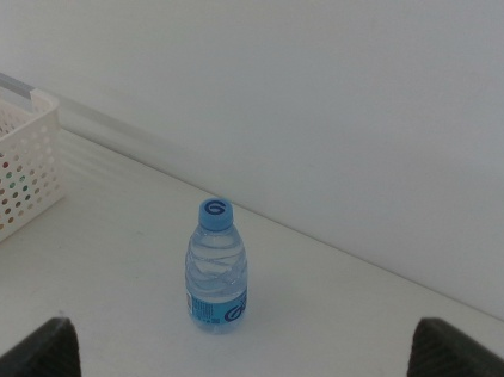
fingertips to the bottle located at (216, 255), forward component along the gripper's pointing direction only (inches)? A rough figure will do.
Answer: The bottle located at (216, 255): 14 inches.
